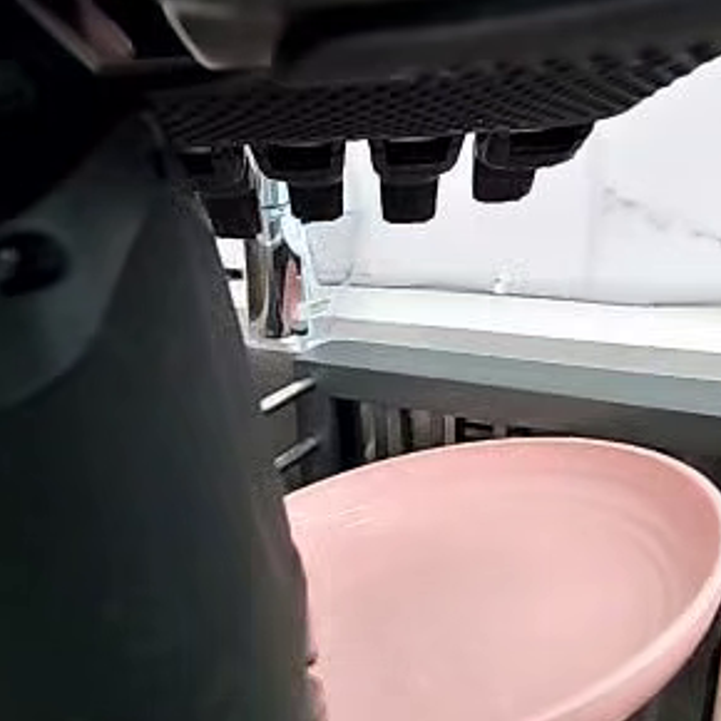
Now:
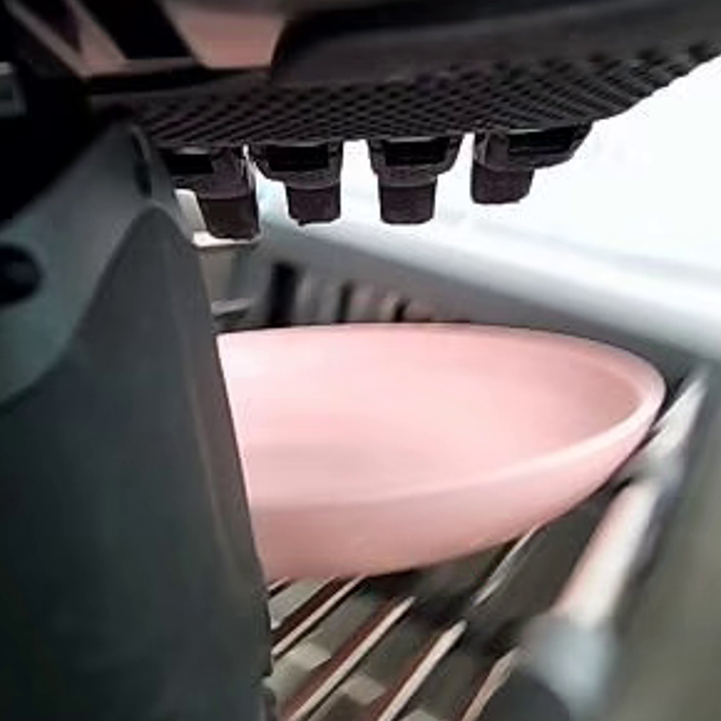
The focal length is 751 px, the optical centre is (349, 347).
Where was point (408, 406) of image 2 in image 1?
[512, 509]
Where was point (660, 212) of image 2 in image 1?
[702, 234]
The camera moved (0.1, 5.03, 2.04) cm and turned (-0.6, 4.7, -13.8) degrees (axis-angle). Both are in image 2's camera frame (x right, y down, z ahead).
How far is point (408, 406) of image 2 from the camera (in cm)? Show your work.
Same point in image 1: (512, 509)
Lens distortion: small
With the camera's turn undone = (512, 509) rotated by (0.6, -4.7, 13.8) degrees = (407, 525)
Parallax in y = 525 - 406 = 119 px
Pixels from centre = 525 - 347 = 178 px
Depth = (focal length · move down - pixels from centre · move ahead) / parallax = (751 · 5.03 - 178 · 2.04) / 119 = (3777.53 - 363.12) / 119 = 3414.41 / 119 = 28.7 cm
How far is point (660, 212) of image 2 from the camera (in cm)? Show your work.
Same point in image 1: (702, 234)
Lens distortion: small
With the camera's turn undone = (702, 234) rotated by (0.6, -4.7, 13.8) degrees = (647, 307)
Parallax in y = 307 - 212 = 95 px
Pixels from centre = 307 - 347 = -40 px
Depth = (focal length · move down - pixels from centre · move ahead) / parallax = (751 · 5.03 - (-40) · 2.04) / 95 = (3777.53 - (-81.6)) / 95 = 3859.13 / 95 = 40.6 cm
